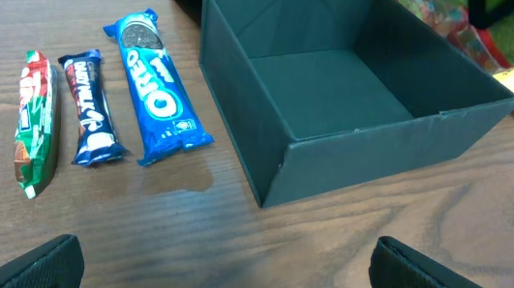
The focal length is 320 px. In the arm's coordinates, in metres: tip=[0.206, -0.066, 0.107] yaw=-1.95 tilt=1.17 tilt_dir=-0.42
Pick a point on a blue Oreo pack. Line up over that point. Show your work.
Blue Oreo pack: at (173, 131)
Where the gripper would land: below the image
Offset right in the image ≈ -0.029 m
Offset up in the image ≈ 0.123 m
Image right, in the arm's axes = (cos(yaw), sin(yaw)) = (cos(-1.95), sin(-1.95)) = (-0.370, -0.929)
Image up, in the arm's axes = (-sin(yaw), cos(yaw)) = (0.929, -0.370)
Move = offset right * image right + offset up * image up = -0.029 * (-0.370, -0.929) + 0.123 * (0.929, -0.370) = (0.125, -0.019) m
New position = tip + move = (0.206, -0.066) + (0.125, -0.019) = (0.331, -0.085) m
Length of the move = sqrt(0.125^2 + (-0.019)^2) = 0.126 m
Already lined up (within 0.02 m)? 0.126 >= 0.02, so no
